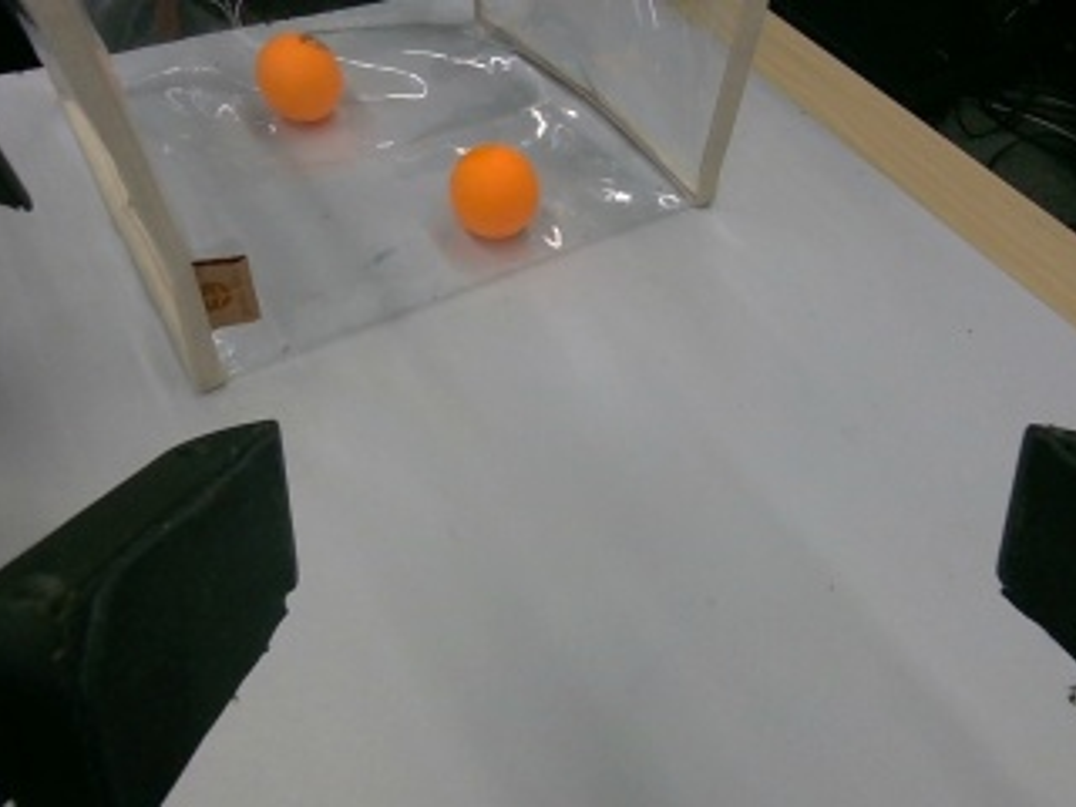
**How much jaw opening does the orange ball near <492, 176> require?**
Probably around 36 mm.

**What's the range from the camera to the orange ball near <492, 176>?**
Its depth is about 312 mm.

